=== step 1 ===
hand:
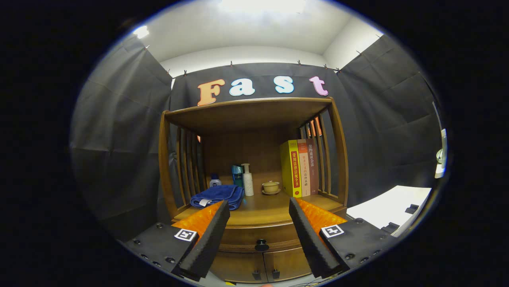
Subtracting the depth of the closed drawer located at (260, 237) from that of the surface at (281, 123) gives two hundred ninety-two millimetres.
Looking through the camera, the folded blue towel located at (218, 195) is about four hundred twenty-eight millimetres away.
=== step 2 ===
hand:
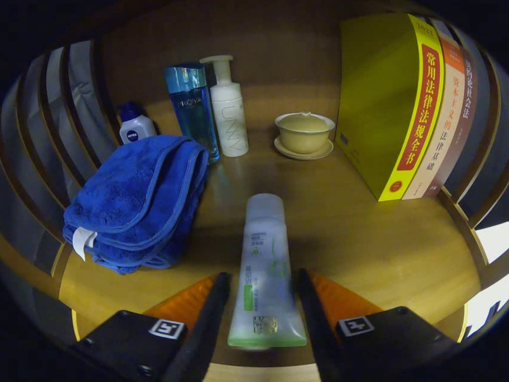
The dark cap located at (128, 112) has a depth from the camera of three hundred twenty millimetres.
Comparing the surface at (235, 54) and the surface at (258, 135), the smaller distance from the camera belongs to the surface at (235, 54).
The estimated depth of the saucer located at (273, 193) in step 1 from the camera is five hundred seventy-four millimetres.
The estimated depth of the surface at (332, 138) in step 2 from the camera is four hundred fifteen millimetres.
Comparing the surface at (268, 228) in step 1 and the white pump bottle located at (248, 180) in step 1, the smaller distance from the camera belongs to the surface at (268, 228) in step 1.
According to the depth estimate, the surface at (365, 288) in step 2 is one hundred sixty-seven millimetres from the camera.
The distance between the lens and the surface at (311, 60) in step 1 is one thousand three hundred two millimetres.
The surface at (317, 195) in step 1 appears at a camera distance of four hundred sixty-four millimetres.
